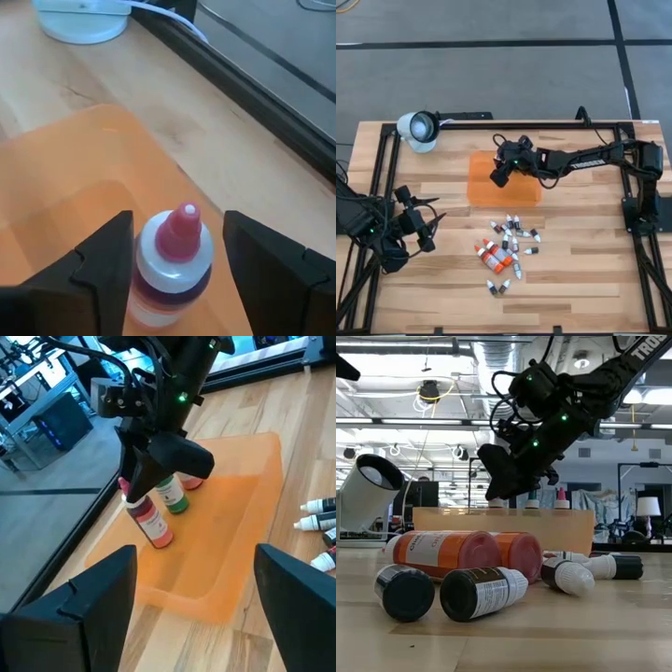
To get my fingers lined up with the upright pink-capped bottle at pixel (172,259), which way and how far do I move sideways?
0.3 centimeters to the left
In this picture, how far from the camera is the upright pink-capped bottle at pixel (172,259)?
About 10.3 centimeters
